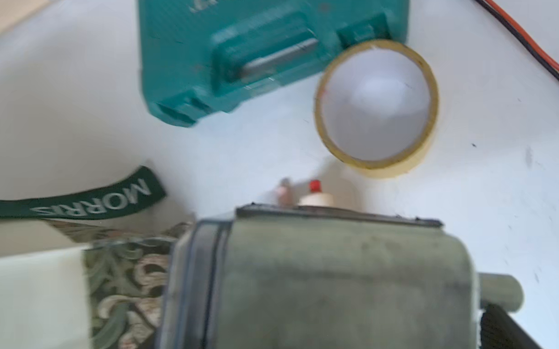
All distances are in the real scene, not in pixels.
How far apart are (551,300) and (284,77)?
0.25 meters

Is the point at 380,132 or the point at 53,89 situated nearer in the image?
the point at 380,132

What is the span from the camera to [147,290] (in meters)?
0.26

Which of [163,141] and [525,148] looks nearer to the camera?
[525,148]

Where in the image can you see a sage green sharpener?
(324, 287)

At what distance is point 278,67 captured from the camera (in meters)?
0.26

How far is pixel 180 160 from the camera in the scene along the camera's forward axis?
1.105ft

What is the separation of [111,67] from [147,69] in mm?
154

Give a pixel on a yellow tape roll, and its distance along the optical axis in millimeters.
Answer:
(376, 108), 255 millimeters

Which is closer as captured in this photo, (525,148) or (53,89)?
(525,148)

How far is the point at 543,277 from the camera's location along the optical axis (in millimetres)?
192

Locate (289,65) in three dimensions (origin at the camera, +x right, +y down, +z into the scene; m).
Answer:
(0.010, -0.086, 0.255)

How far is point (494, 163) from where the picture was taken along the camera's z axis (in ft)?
0.70

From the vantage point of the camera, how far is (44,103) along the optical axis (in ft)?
1.46

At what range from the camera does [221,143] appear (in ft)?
1.05

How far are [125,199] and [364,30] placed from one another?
0.27m

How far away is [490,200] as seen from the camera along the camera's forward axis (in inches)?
8.31

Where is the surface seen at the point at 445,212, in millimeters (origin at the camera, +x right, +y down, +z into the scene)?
(128, 28, 223)

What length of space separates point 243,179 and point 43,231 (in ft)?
0.48
